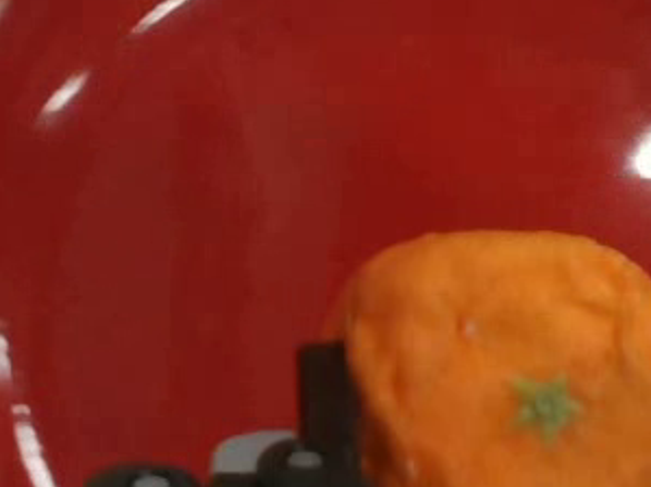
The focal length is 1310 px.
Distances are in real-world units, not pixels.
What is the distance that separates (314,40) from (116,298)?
73 mm

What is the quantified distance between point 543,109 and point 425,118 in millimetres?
26

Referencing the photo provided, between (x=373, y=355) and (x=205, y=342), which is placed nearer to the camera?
(x=373, y=355)

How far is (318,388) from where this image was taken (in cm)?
16.4

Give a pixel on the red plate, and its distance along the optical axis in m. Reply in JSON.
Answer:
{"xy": [249, 196], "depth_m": 0.291}

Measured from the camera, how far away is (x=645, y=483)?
0.162 meters

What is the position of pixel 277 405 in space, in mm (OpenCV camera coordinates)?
(-10, 35, 283)

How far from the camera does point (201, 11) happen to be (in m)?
0.293

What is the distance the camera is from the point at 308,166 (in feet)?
0.958

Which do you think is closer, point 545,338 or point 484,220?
point 545,338

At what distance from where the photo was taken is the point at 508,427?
0.164 metres

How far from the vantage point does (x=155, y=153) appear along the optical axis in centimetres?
29.3

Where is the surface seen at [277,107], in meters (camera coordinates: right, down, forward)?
(-0.011, -0.031, 0.294)

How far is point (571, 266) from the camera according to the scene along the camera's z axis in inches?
7.05

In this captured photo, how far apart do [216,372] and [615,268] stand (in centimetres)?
12.4

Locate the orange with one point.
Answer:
(521, 416)

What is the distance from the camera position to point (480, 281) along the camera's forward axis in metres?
0.177

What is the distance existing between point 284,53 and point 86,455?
9.9 centimetres
